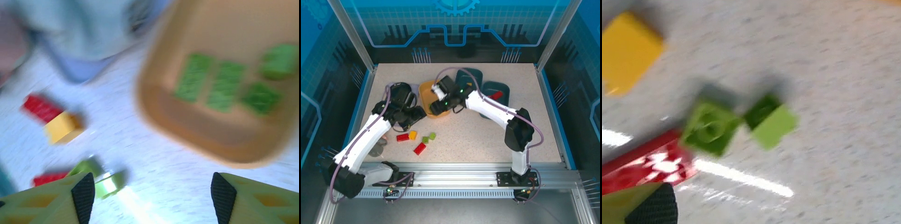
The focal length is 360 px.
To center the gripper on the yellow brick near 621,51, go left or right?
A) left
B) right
A
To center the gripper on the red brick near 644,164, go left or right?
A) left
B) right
A
